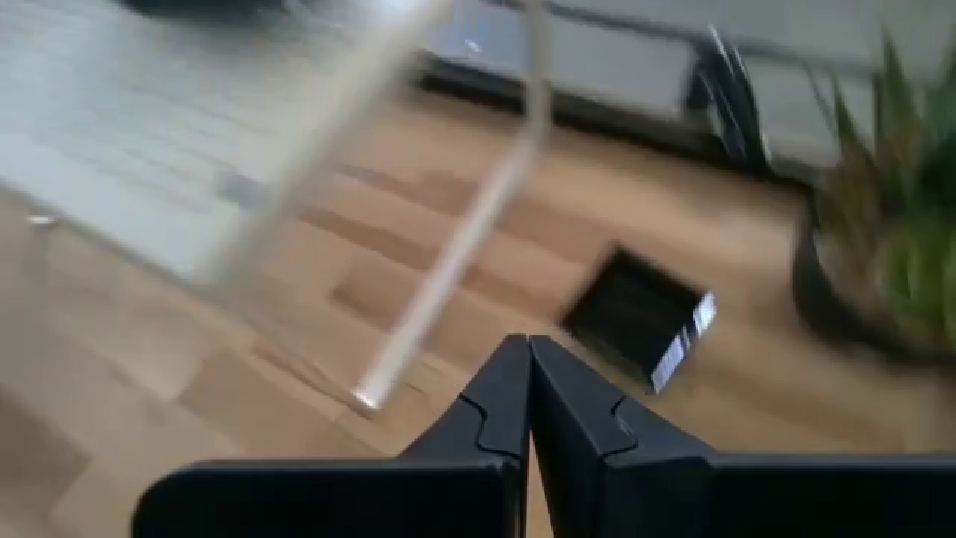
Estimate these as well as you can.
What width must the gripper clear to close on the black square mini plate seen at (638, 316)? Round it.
About 0.07 m
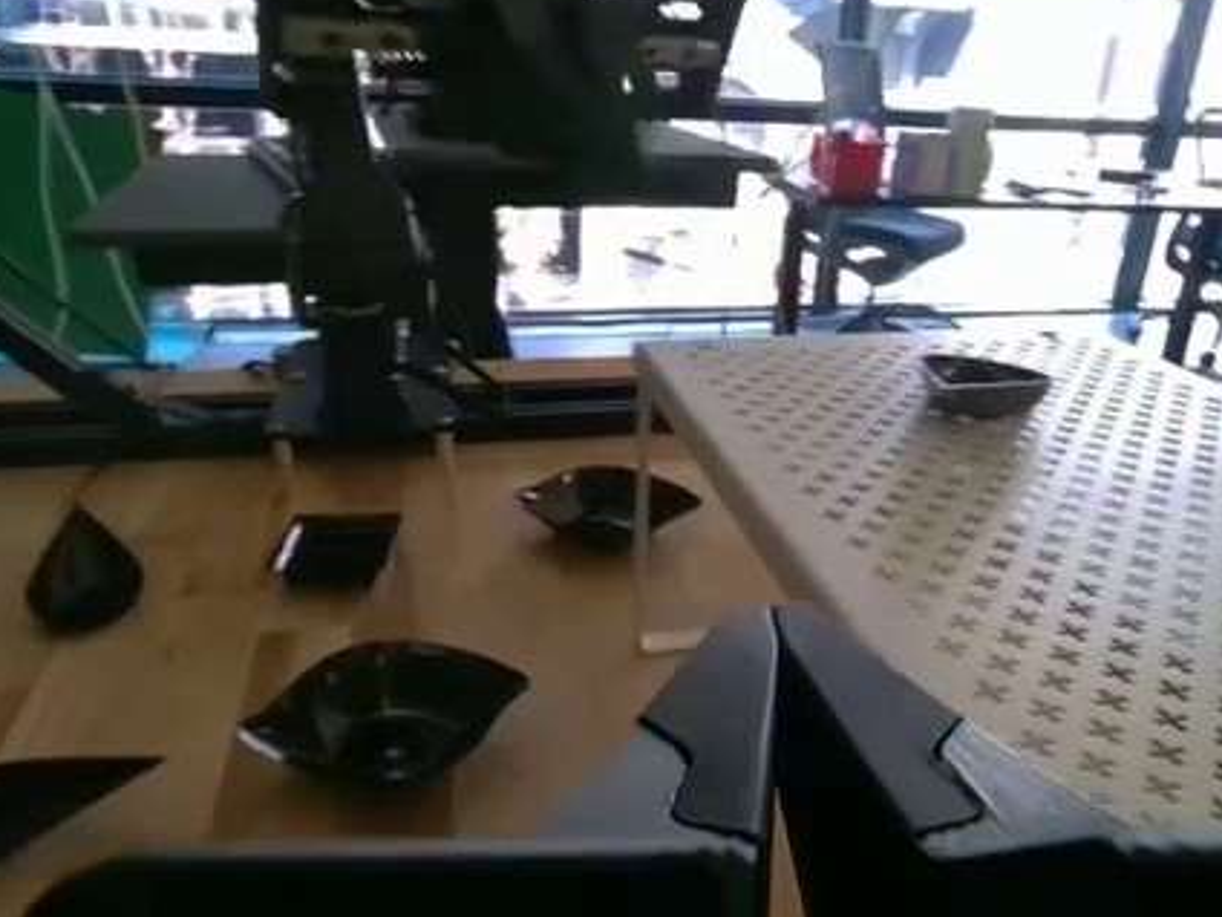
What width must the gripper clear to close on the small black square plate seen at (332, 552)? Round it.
About 0.06 m
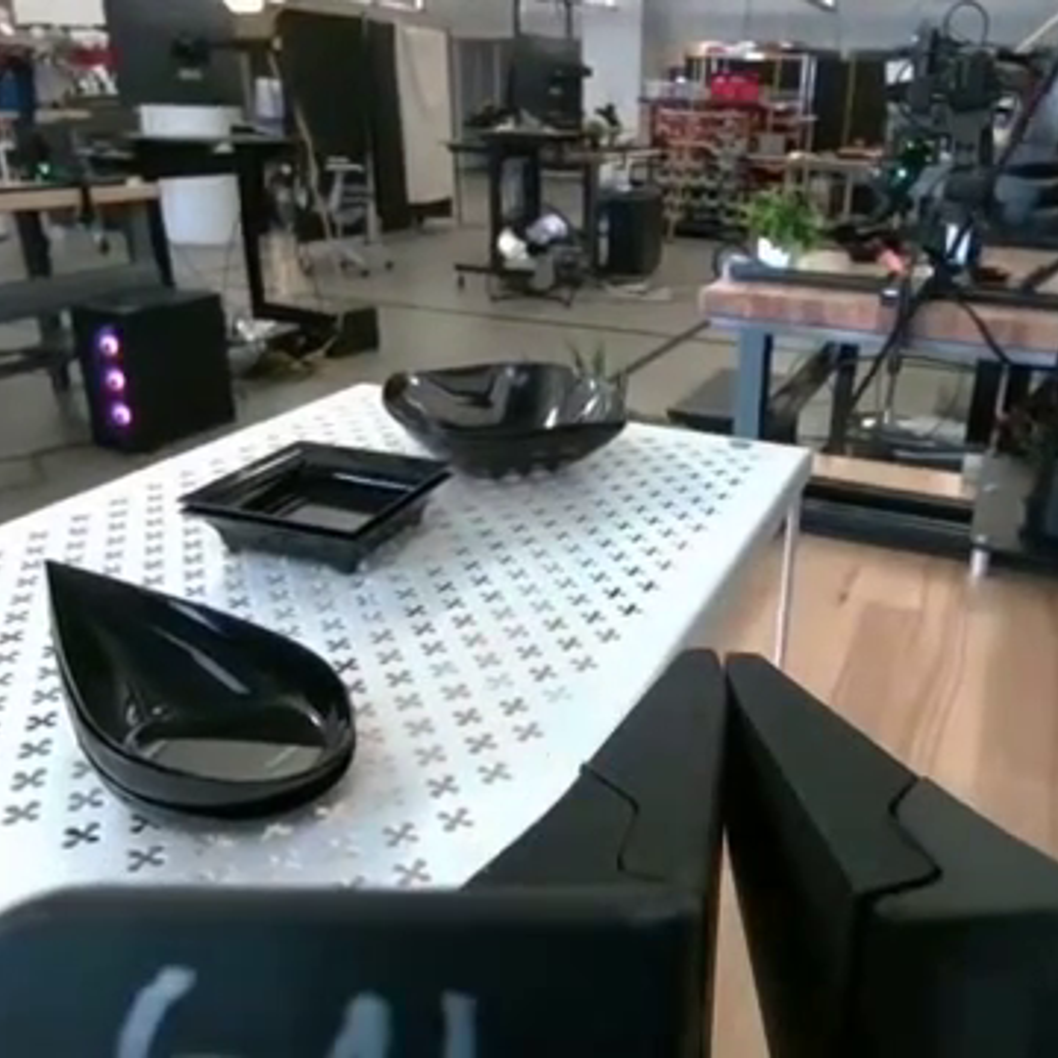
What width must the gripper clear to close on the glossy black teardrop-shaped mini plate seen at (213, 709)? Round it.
About 0.07 m
